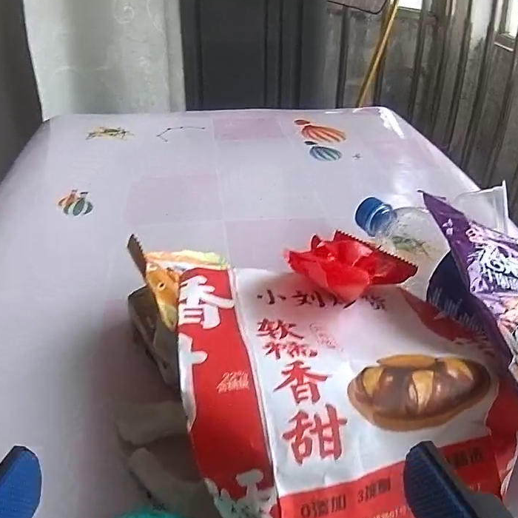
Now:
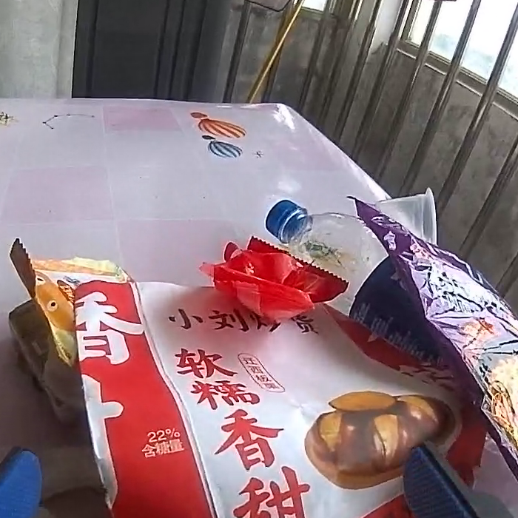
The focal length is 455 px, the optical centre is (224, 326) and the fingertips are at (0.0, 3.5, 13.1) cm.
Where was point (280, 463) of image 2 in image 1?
[324, 401]
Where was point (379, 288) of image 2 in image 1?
[448, 272]
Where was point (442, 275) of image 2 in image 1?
[495, 257]
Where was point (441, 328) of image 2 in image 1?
[484, 301]
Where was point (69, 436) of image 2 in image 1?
[171, 392]
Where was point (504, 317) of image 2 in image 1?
out of view
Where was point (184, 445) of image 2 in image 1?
[250, 384]
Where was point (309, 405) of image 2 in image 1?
[359, 360]
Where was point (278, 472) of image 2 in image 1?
[322, 407]
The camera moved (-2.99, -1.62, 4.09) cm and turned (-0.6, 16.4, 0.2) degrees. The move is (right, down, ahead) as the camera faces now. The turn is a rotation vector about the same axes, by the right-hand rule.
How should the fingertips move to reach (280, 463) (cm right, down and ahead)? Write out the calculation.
Match in image 1: (324, 401)
Lens distortion: small
With the camera's turn undone = (324, 401) rotated by (0.6, -16.4, -0.2) degrees = (192, 394)
Shift in x = 192 − 280 = -88 px
Pixels from centre = 192 − 224 = -32 px
Depth = (focal length × move right − pixels from centre × move ahead) / shift = (455 × (-2.99) − (-32) × 4.09) / (-88) = (-1360.45 − (-130.88)) / (-88) = -1229.57 / (-88) = 14.0 cm
Right of the camera ≈ 1.8 cm
Down from the camera ≈ 4.4 cm
From the fingertips = (right, down, depth) − fingertips = (1.8, 4.4, 14.0) − (0.0, 3.5, 13.1) = (1.8, 0.9, 0.9) cm
Between the fingers? maybe
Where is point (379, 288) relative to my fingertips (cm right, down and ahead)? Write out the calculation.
Match in image 1: (448, 272)
Lens distortion: too large to triangulate
Depth ≈ 26.2 cm
Right of the camera ≈ 9.3 cm
Down from the camera ≈ -2.3 cm
From the fingertips = (right, down, depth) − fingertips = (9.3, -2.3, 26.2) − (0.0, 3.5, 13.1) = (9.3, -5.8, 13.1) cm
Between the fingers? no
